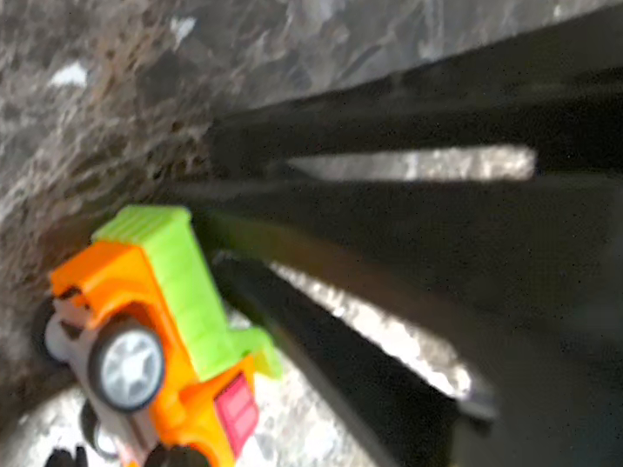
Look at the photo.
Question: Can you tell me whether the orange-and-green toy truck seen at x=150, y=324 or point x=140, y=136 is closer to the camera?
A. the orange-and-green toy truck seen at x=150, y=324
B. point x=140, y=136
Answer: A

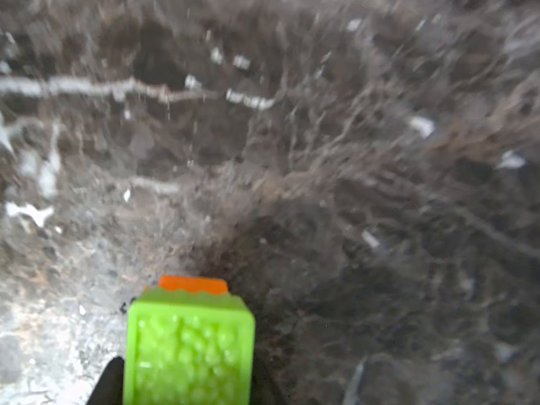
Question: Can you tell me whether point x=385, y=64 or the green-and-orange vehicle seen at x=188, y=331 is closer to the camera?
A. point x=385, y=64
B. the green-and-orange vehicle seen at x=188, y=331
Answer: B

